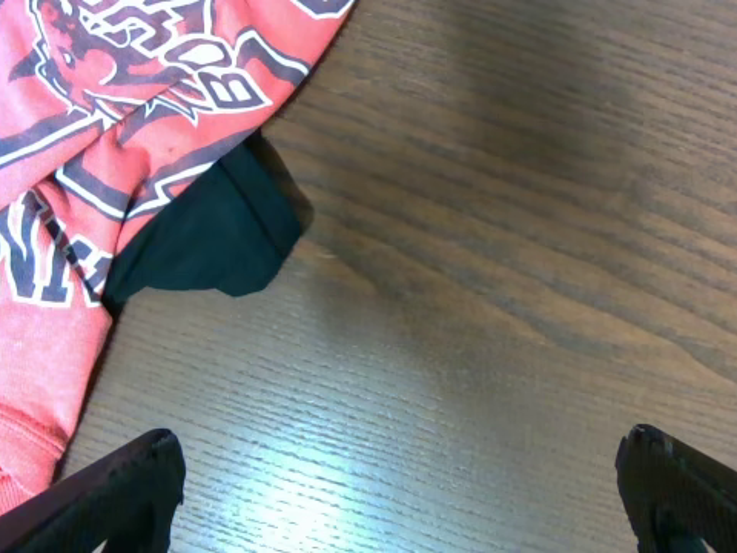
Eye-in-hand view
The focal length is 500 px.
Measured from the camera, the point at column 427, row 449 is 0.21 metres away.
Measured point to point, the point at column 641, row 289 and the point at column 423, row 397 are 0.10 metres apart.
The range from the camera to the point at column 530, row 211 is 0.21 metres.
